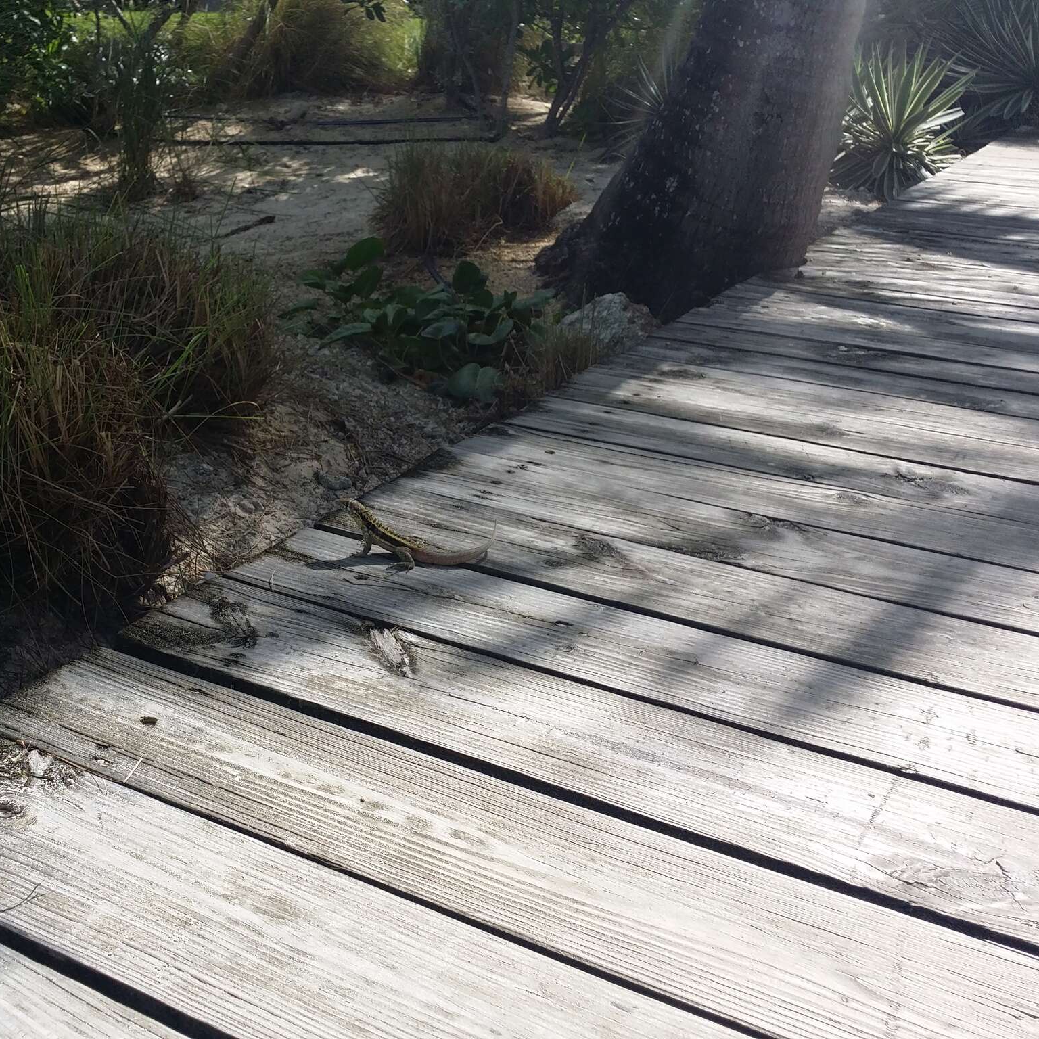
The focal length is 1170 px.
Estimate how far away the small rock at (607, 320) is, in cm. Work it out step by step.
Opposite edges: (559, 326), (656, 322)
Real span ~ 39.6 cm
Apparent span = sqrt((656 - 559)**2 + (326 - 322)**2) = 97 px
Depth = focal length * real span / apparent span = 1170 * 39.6 / 97 = 477.6 cm
